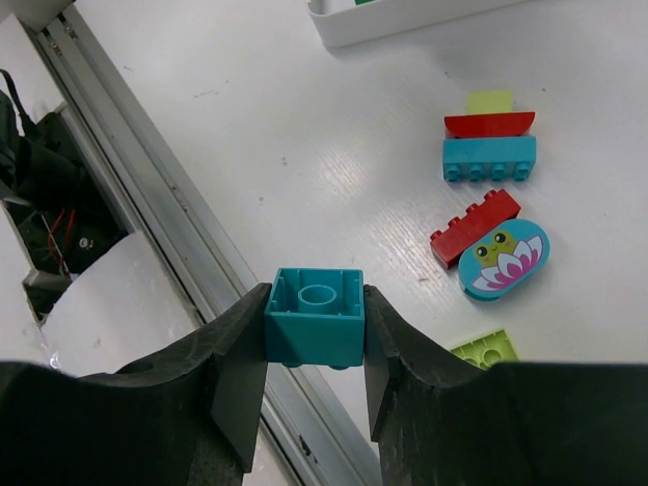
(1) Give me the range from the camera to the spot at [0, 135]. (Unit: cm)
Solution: Estimated at 33.1 centimetres.
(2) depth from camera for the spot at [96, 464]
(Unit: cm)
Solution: 4.5 centimetres.
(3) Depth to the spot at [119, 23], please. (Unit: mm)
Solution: It's 489 millimetres away.
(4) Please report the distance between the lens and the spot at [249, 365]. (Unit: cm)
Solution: 10.6 centimetres from the camera.
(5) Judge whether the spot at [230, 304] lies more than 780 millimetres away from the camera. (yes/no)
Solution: no
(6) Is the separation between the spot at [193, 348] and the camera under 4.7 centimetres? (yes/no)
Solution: no
